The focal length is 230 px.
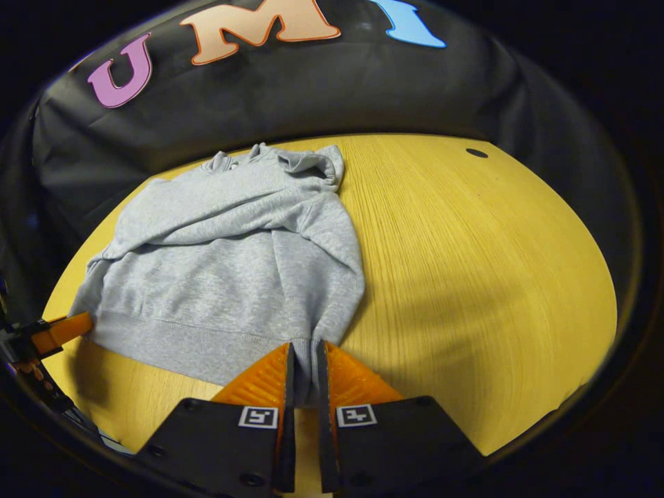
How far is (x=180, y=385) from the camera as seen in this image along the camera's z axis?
0.114m

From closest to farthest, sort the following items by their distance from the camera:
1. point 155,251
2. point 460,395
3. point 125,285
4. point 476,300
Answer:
point 460,395 → point 476,300 → point 125,285 → point 155,251

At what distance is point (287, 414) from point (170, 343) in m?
0.148

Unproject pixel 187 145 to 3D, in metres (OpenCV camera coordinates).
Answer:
(-0.389, -0.335, 0.461)

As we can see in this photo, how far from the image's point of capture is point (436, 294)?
0.165 m

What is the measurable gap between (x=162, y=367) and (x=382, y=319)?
0.193 m

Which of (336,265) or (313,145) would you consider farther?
(313,145)

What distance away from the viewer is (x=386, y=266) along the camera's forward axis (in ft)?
0.626

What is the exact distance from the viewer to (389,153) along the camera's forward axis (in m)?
0.378

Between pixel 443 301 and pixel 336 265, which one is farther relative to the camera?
pixel 336 265

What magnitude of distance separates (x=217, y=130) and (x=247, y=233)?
1.465 feet

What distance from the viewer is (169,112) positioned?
13.97 inches

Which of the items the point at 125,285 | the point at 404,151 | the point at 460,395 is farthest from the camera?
the point at 404,151

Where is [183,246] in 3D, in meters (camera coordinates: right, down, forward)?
(-0.186, -0.005, 0.236)

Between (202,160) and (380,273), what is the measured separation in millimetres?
597

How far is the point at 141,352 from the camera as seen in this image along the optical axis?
0.423 feet

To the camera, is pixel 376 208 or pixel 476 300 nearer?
pixel 476 300

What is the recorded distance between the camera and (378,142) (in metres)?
0.429

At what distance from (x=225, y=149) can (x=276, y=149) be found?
0.233 meters

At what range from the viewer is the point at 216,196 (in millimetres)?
262

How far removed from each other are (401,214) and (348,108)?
391 millimetres

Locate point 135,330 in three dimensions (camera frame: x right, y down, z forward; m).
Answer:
(-0.197, 0.095, 0.144)

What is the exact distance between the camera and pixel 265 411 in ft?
0.197
